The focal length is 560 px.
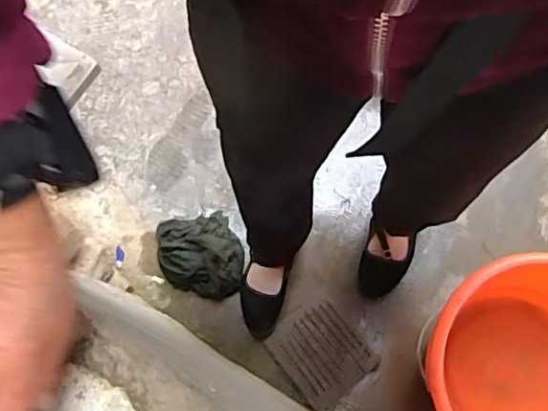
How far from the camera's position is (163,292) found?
1.114 m

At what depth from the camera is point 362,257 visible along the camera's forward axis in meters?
1.102

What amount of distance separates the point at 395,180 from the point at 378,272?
330 mm

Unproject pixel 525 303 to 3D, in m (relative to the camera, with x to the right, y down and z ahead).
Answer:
(0.458, 0.178, 0.988)

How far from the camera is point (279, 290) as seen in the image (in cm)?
105.4

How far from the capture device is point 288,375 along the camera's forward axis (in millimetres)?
1052

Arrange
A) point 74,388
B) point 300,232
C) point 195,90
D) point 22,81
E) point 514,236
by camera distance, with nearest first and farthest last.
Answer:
point 22,81 → point 74,388 → point 300,232 → point 514,236 → point 195,90

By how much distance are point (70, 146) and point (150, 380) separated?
0.168 metres

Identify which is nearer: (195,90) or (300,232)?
(300,232)

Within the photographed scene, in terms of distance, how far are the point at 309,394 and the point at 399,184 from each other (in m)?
0.469

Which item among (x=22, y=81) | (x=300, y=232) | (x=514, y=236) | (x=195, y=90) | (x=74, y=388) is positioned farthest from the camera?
(x=195, y=90)

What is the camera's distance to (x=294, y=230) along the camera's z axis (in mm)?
976

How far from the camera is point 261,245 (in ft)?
3.341

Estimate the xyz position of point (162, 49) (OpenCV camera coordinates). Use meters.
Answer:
(-0.248, -0.350, 1.264)

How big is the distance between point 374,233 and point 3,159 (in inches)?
32.30

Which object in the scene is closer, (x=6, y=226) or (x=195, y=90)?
(x=6, y=226)

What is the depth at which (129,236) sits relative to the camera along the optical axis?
1148mm

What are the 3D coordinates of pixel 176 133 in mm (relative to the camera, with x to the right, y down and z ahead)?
(-206, -153, 1203)

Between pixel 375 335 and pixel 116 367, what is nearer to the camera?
pixel 116 367

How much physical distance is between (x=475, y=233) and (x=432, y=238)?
92mm

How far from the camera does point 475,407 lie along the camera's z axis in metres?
0.939

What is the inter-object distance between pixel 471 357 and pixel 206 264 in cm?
52.1

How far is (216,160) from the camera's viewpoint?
1.182m
